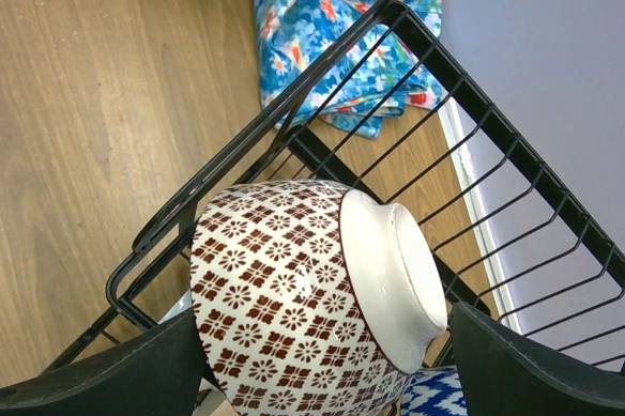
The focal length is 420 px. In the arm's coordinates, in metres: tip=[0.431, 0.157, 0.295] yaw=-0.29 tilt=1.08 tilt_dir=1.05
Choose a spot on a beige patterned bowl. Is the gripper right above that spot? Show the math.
Beige patterned bowl: pixel (319, 309)
Going straight down, the gripper lands at: (328, 314)
Error right in the picture ≈ -0.009 m
Error up in the picture ≈ 0.001 m
Picture right, in the arm's axes = (cos(yaw), sin(yaw)) = (cos(-0.29), sin(-0.29)) = (0.958, -0.286)
Picture up, in the arm's axes = (-sin(yaw), cos(yaw)) = (0.286, 0.958)
Move = error right * picture right + error up * picture up = -0.009 * (0.958, -0.286) + 0.001 * (0.286, 0.958) = (-0.008, 0.004) m
Target = tip + move = (0.431, 0.157) + (-0.008, 0.004) = (0.423, 0.161) m
Distance to move = sqrt((-0.008)^2 + 0.004^2) = 0.009 m
Lined up (within 0.02 m)? 0.009 < 0.02, so yes
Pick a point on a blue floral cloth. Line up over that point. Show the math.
Blue floral cloth: pixel (295, 29)
Going straight down, the gripper lands at: (328, 314)
Error right in the picture ≈ 0.055 m (measured parallel to the ground, though from here the point appears left of the landing spot)
Error up in the picture ≈ 0.298 m
Picture right, in the arm's axes = (cos(yaw), sin(yaw)) = (cos(-0.29), sin(-0.29)) = (0.958, -0.286)
Picture up, in the arm's axes = (-sin(yaw), cos(yaw)) = (0.286, 0.958)
Move = error right * picture right + error up * picture up = 0.055 * (0.958, -0.286) + 0.298 * (0.286, 0.958) = (0.138, 0.270) m
Target = tip + move = (0.431, 0.157) + (0.138, 0.270) = (0.569, 0.427) m
Distance to move = sqrt(0.138^2 + 0.270^2) = 0.303 m
Already lined up (within 0.02 m)? 0.303 >= 0.02, so no
